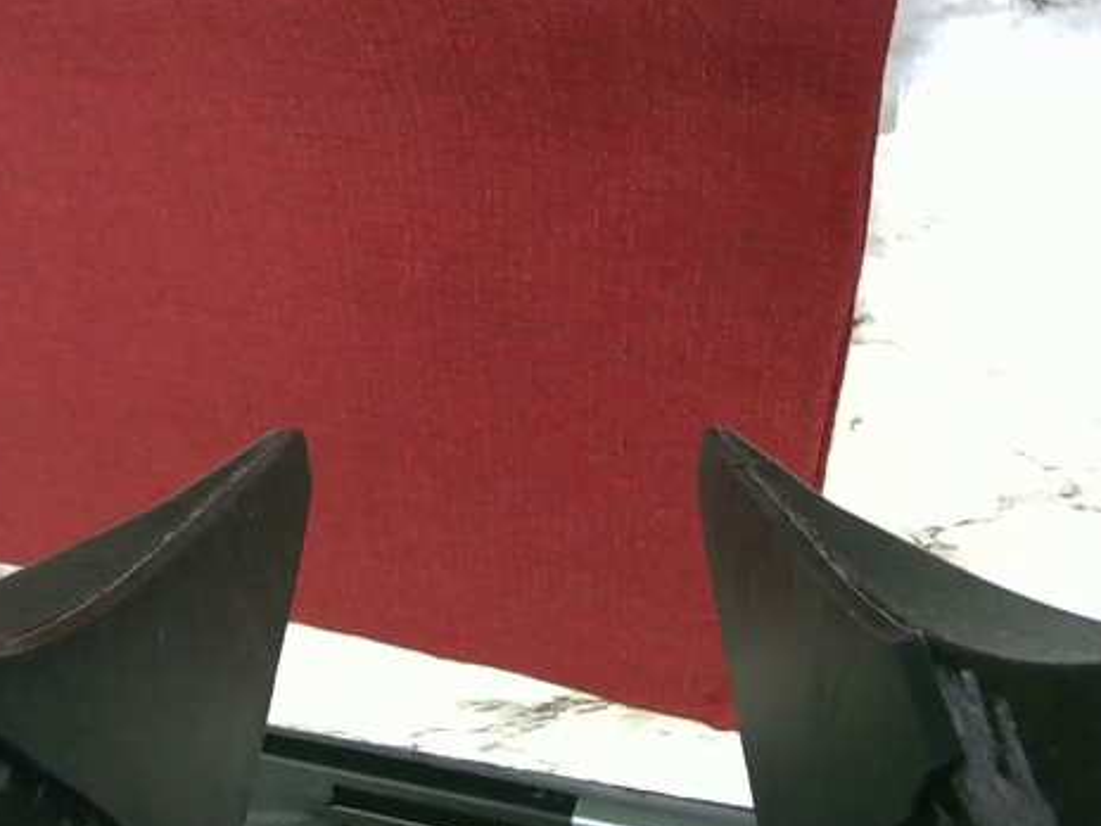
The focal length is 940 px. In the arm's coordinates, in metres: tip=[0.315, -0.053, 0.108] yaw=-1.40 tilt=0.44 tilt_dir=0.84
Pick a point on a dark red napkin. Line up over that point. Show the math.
Dark red napkin: pixel (480, 202)
Where the gripper would land: (619, 222)
Error right in the image ≈ -0.035 m
Error up in the image ≈ 0.001 m
Image right, in the arm's axes = (cos(yaw), sin(yaw)) = (cos(-1.40), sin(-1.40)) = (0.170, -0.985)
Image up, in the arm's axes = (-sin(yaw), cos(yaw)) = (0.985, 0.170)
Move = error right · image right + error up · image up = -0.035 · (0.170, -0.985) + 0.001 · (0.985, 0.170) = (-0.005, 0.035) m
Target = tip + move = (0.315, -0.053) + (-0.005, 0.035) = (0.310, -0.018) m
Distance to move = √((-0.005)² + 0.035²) = 0.035 m
Already lined up (within 0.02 m)? 0.035 ≥ 0.02, so no
